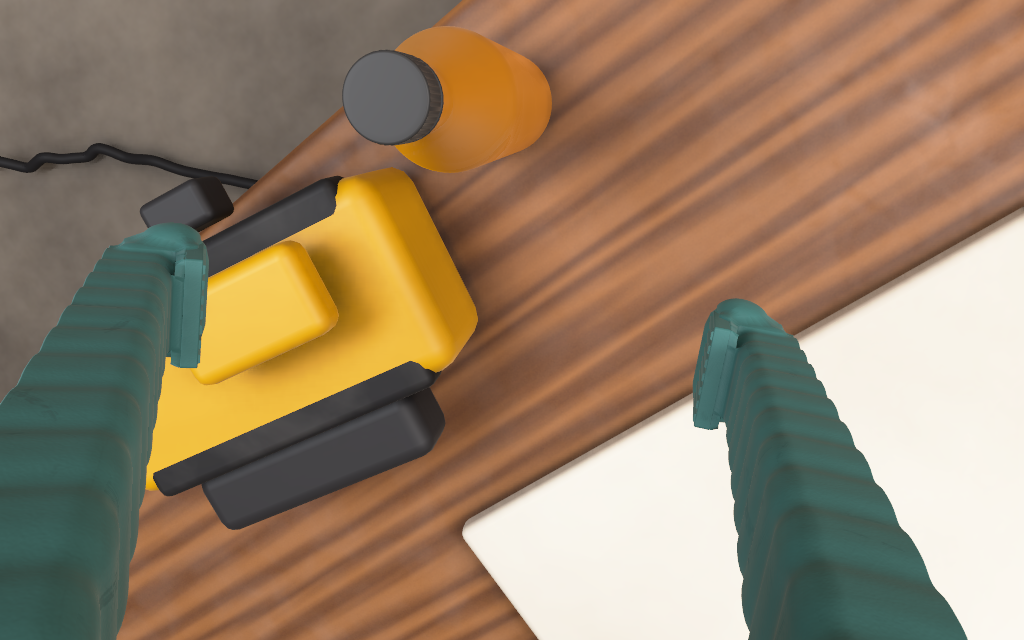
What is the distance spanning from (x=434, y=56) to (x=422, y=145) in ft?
0.126

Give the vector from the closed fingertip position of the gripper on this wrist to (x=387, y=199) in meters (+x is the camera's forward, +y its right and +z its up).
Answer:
(0.186, -0.059, 0.077)

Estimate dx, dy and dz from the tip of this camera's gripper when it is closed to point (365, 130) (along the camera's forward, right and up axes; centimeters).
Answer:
(-1.9, -3.4, 7.1)

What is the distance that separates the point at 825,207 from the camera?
0.533 metres

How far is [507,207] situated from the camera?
1.856ft

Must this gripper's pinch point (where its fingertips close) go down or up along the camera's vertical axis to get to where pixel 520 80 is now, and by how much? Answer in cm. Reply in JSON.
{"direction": "up", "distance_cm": 12.2}

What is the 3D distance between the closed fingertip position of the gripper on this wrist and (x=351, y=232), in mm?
196

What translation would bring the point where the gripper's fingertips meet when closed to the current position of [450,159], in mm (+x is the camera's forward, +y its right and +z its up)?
(59, -9, 76)

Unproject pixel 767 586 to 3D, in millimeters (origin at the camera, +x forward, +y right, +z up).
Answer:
(129, 43, -45)

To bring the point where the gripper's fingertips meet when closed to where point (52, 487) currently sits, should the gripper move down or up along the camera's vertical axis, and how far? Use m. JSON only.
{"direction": "down", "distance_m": 0.023}

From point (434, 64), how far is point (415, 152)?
4.7cm

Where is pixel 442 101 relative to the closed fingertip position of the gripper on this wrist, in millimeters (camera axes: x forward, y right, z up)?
(-6, -7, 85)

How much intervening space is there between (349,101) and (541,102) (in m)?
0.213

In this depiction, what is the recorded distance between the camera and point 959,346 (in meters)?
0.520

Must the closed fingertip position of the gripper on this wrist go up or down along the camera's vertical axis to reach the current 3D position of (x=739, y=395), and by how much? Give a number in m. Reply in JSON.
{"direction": "down", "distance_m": 0.024}

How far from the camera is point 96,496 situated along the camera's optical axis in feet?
0.342

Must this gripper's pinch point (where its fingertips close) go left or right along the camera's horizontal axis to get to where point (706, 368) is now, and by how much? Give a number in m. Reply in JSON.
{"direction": "right", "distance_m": 0.090}

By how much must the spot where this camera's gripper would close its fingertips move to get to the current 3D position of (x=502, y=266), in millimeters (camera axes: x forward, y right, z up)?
(276, 13, 41)

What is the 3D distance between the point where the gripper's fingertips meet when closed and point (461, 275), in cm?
28.5

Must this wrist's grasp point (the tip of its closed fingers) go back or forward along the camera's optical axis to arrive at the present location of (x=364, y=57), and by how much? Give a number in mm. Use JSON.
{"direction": "back", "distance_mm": 26}
